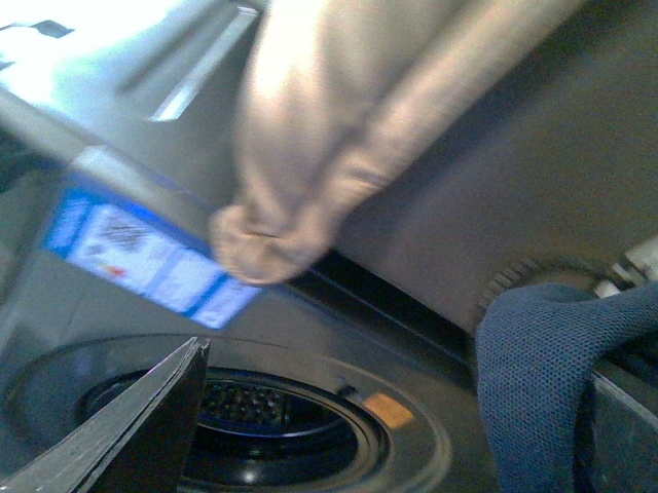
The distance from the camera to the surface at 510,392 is 83 millimeters.
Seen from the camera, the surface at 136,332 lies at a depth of 322 millimeters.
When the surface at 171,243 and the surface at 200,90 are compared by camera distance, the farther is the surface at 200,90.
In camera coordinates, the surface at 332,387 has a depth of 393 millimeters.
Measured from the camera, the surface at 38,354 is 357 millimeters away.
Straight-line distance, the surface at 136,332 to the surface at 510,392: 307 millimeters.
